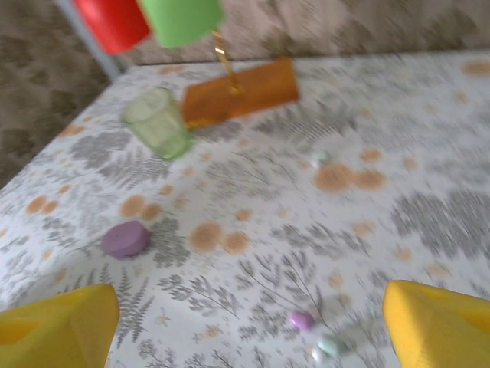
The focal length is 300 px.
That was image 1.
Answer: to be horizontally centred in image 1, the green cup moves right.
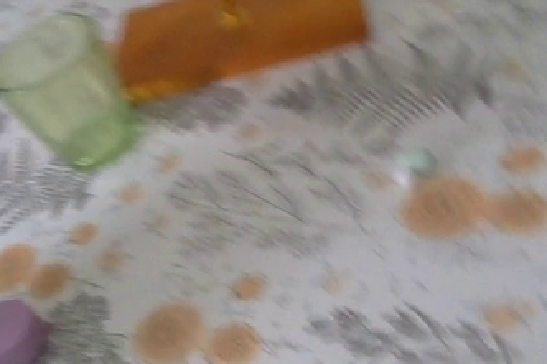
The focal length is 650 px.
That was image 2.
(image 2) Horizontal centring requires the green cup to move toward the right.
